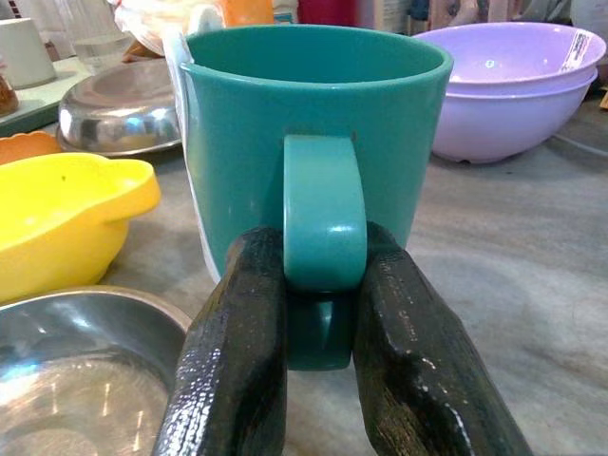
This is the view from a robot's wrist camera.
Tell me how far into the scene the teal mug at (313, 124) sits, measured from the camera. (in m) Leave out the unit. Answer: 0.087
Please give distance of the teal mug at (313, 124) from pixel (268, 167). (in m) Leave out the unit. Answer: 0.016
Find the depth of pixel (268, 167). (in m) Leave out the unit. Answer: 0.094
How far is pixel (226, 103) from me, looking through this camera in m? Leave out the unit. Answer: 0.088
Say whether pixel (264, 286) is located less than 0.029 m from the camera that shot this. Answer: No
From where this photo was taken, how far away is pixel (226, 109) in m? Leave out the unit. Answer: 0.089
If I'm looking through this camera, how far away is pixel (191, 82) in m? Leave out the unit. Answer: 0.093
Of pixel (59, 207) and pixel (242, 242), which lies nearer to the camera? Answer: pixel (242, 242)
